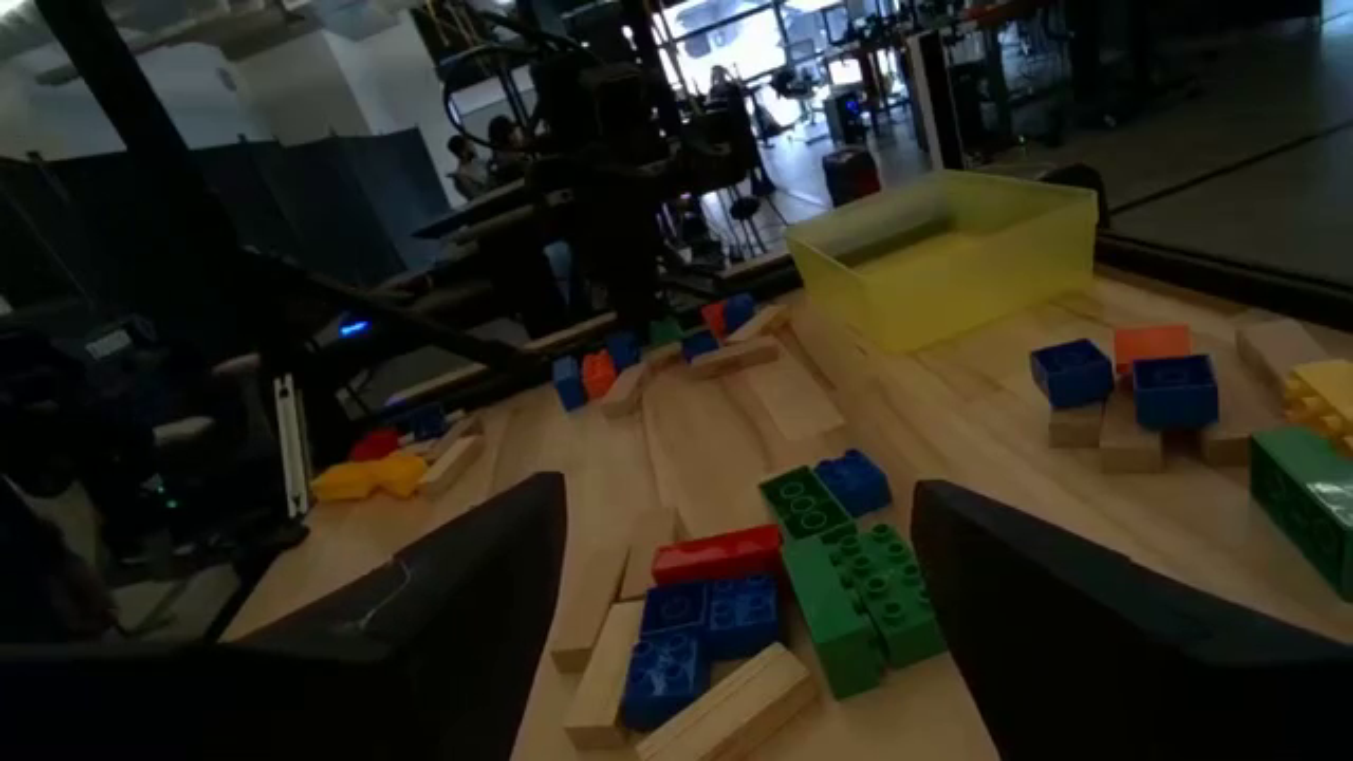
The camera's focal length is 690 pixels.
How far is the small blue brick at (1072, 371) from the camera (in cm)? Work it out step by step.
Real size ≈ 3.6 cm
Edges: (1065, 342), (1080, 404)
Size in pixels = sqrt((1080 - 1065)^2 + (404 - 342)^2) = 64 px
Depth = focal length * real size / size in pixels = 690 * 3.6 / 64 = 38.8 cm
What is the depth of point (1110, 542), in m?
0.30
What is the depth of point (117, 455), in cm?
71.4
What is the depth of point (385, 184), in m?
4.56
